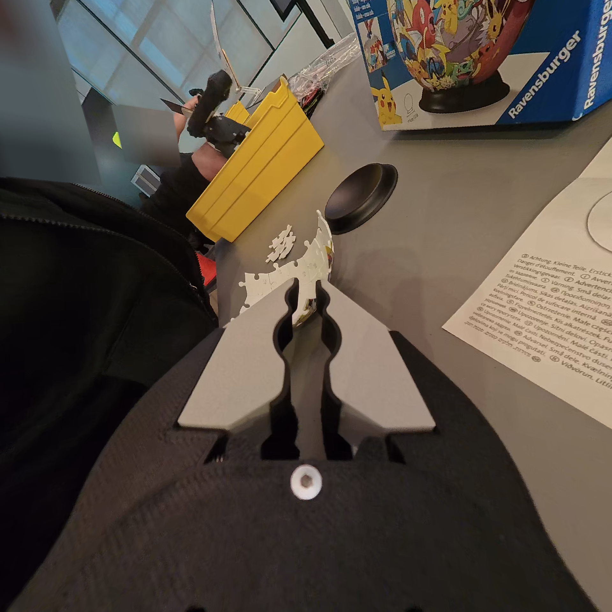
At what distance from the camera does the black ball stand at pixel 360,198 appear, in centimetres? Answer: 25 cm
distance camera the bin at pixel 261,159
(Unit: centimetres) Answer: 44 cm
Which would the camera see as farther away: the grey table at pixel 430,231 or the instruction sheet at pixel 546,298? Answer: The grey table
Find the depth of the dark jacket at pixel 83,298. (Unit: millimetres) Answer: 227 mm
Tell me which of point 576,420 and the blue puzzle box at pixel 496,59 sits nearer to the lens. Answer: Point 576,420
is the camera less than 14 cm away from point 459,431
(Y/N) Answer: Y
